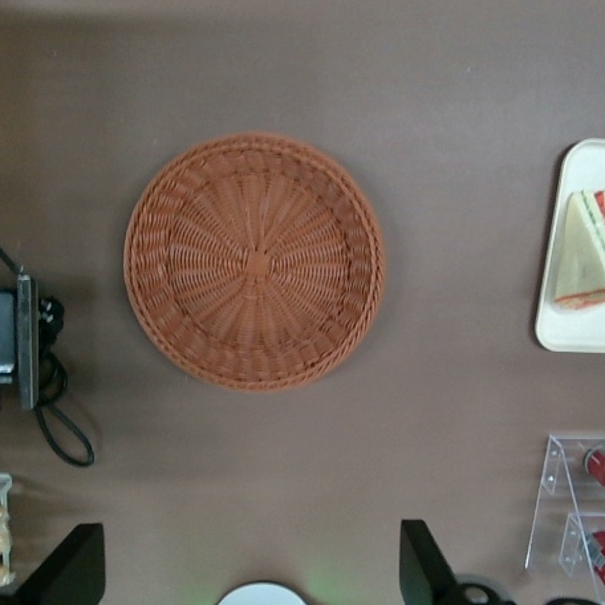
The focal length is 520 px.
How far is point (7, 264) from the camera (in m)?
0.615
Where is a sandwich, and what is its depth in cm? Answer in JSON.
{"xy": [596, 250], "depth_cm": 58.1}
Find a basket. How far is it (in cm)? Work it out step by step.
Pixel: (255, 258)
Edge pixels: (124, 262), (385, 262)
Span in the image = 385 - 124 = 261 px
Physical span ≈ 29.2 cm
Depth = focal length × physical span / span in the image = 520 × 29.2 / 261 = 58.2 cm
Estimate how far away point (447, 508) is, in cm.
74.2
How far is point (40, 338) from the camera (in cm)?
61.2
